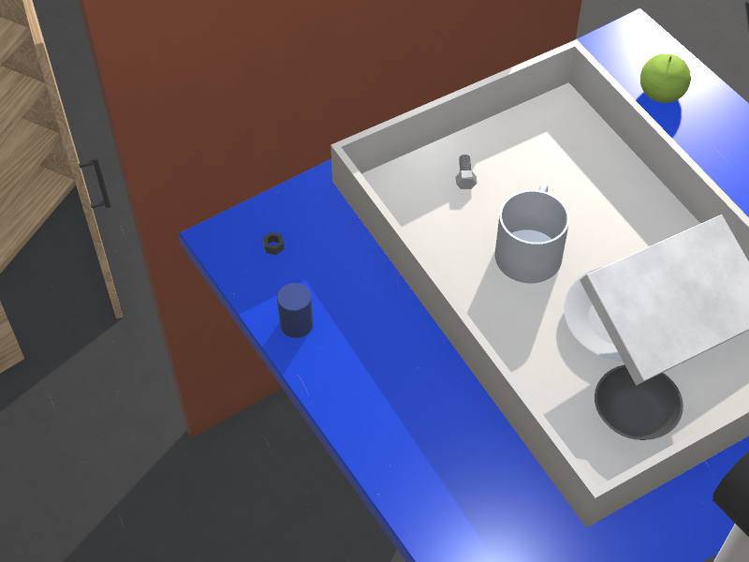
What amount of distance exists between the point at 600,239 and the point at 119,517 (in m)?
1.080

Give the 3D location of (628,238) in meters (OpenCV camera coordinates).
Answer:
(0.338, -0.057, 1.696)

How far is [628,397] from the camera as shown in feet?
5.074

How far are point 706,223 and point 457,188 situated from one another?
1.124 ft

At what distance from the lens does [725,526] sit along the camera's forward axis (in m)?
1.453

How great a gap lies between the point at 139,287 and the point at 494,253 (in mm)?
1113

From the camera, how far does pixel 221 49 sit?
1714 millimetres

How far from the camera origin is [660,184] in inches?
68.94

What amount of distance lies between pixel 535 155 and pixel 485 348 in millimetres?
388

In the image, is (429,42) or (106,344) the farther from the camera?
(106,344)

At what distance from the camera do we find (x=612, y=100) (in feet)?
5.835

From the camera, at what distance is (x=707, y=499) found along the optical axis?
1.473 m

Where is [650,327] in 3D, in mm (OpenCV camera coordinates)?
(331, 56, 1531)

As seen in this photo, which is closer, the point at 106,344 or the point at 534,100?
the point at 534,100

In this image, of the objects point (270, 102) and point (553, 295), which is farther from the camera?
point (270, 102)

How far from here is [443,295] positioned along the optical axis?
5.101 feet

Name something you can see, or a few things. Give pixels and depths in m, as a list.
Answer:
- nut [271,239]: 1.694 m
- mug [534,226]: 1.692 m

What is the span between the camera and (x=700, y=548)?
4.718ft
